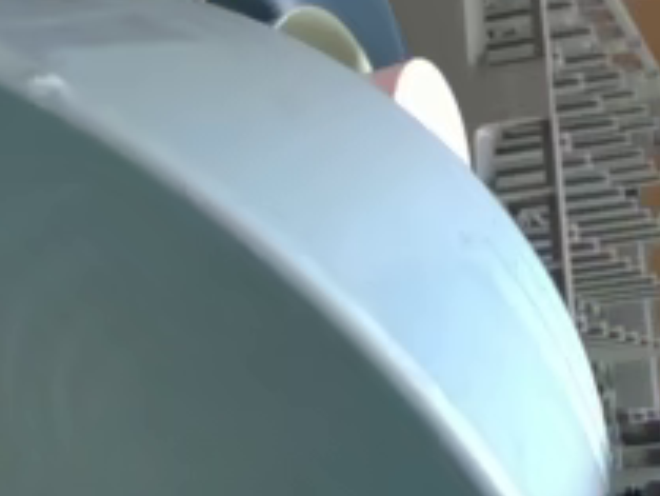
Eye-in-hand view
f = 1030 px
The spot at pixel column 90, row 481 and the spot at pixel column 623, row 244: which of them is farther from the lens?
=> For the spot at pixel column 90, row 481 versus the spot at pixel column 623, row 244, the deeper object is the spot at pixel column 623, row 244.
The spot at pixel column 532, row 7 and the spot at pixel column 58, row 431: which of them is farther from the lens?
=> For the spot at pixel column 532, row 7 versus the spot at pixel column 58, row 431, the deeper object is the spot at pixel column 532, row 7.
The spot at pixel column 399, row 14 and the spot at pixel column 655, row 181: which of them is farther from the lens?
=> For the spot at pixel column 399, row 14 versus the spot at pixel column 655, row 181, the deeper object is the spot at pixel column 655, row 181.
